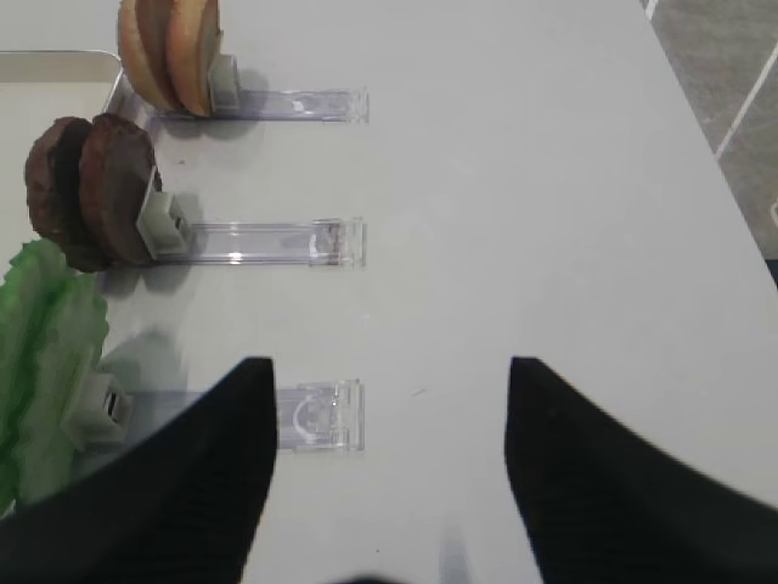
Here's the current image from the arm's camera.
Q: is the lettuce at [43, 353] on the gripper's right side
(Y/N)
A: N
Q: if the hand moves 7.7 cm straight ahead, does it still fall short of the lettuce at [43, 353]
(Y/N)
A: Y
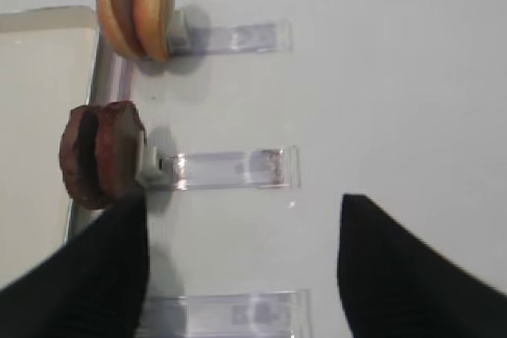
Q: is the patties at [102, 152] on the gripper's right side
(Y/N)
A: N
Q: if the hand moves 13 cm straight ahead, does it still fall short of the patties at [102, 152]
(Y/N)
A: Y
